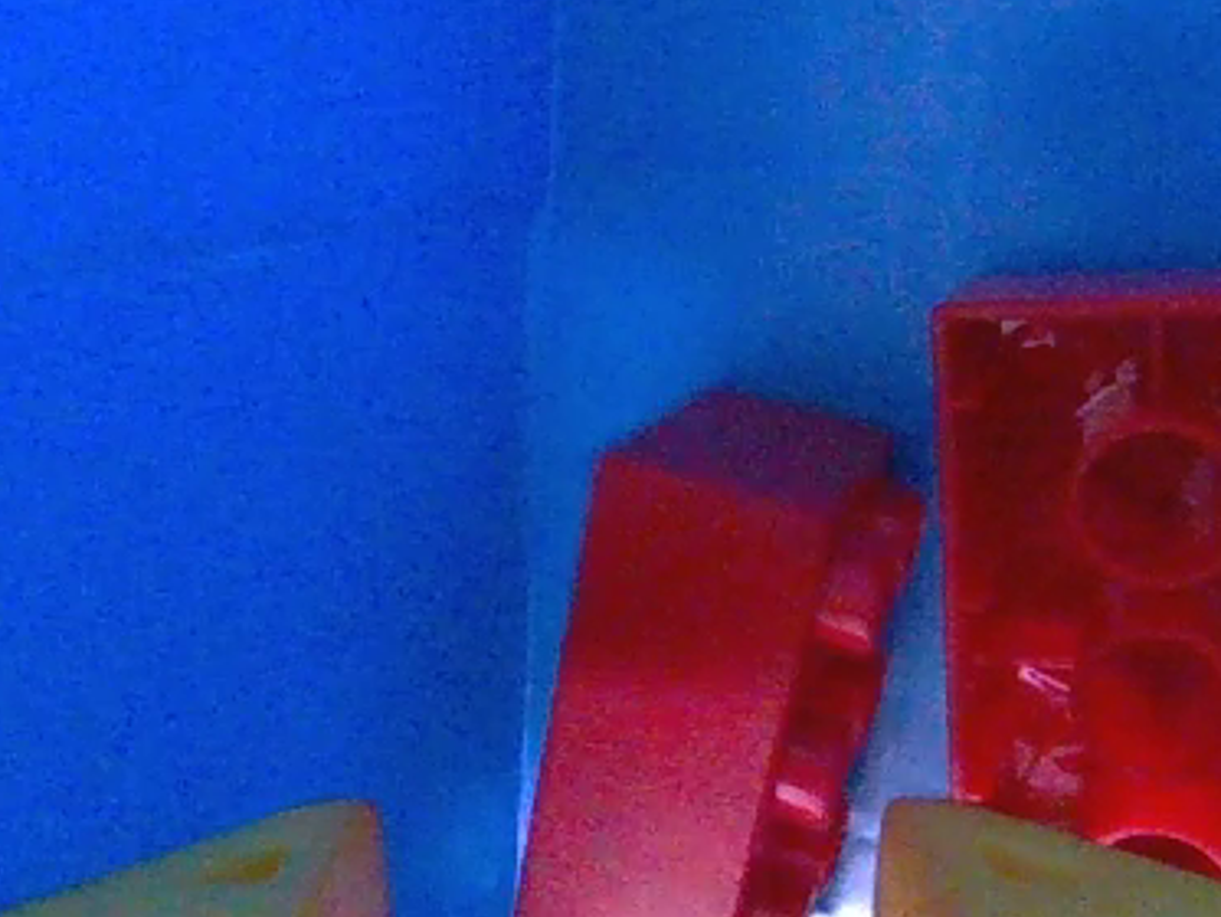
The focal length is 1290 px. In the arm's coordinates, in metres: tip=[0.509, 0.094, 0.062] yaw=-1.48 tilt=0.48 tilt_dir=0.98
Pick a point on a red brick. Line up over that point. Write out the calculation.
Red brick: at (689, 804)
Going straight down, the gripper lands at: (696, 772)
Error right in the picture: about 0.000 m
Error up in the picture: about -0.003 m
Picture right, in the arm's axes = (cos(yaw), sin(yaw)) = (cos(-1.48), sin(-1.48)) = (0.091, -0.996)
Picture up, in the arm's axes = (-sin(yaw), cos(yaw)) = (0.996, 0.091)
Move = error right * picture right + error up * picture up = 0.000 * (0.091, -0.996) + (-0.003) * (0.996, 0.091) = (-0.003, 0.000) m
New position = tip + move = (0.509, 0.094) + (-0.003, 0.000) = (0.506, 0.094) m
Distance to move = sqrt((-0.003)^2 + 0.000^2) = 0.003 m
Lined up before moving (within 0.02 m)? 0.003 < 0.02, so yes
